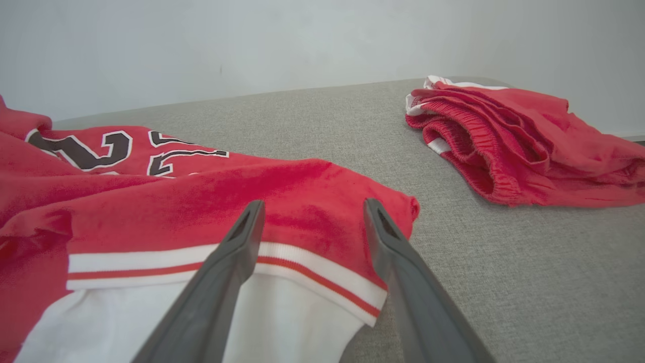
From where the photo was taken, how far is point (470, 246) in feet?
0.483

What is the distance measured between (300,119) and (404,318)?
24.1cm

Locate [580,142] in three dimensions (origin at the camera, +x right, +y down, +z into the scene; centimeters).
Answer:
(20.5, -4.4, 18.3)

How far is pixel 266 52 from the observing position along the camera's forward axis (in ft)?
1.591

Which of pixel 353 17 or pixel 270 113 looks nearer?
pixel 270 113

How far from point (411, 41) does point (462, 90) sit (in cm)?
37.1

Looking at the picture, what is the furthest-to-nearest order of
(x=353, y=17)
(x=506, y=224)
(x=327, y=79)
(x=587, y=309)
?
(x=327, y=79) > (x=353, y=17) > (x=506, y=224) > (x=587, y=309)

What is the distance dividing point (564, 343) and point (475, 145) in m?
0.121

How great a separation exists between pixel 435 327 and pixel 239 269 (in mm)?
61

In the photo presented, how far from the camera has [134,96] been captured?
518 millimetres

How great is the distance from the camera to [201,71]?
0.498m

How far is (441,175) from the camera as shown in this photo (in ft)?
0.628

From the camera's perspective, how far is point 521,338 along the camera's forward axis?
11.3 centimetres

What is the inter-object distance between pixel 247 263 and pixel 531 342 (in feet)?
0.452

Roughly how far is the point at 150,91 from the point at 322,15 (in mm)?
391

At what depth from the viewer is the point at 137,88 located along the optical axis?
1.671 ft

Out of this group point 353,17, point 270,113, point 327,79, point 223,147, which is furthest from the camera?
point 327,79

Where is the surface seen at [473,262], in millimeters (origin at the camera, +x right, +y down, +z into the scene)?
(89, 38, 141)

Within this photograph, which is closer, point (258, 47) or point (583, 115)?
point (258, 47)

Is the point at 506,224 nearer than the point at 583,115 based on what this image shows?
Yes

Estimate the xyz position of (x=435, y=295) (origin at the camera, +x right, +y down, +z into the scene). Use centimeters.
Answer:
(3.0, 2.6, 6.5)

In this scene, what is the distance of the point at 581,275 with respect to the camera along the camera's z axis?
0.131 metres

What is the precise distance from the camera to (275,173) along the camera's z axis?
0.153 metres
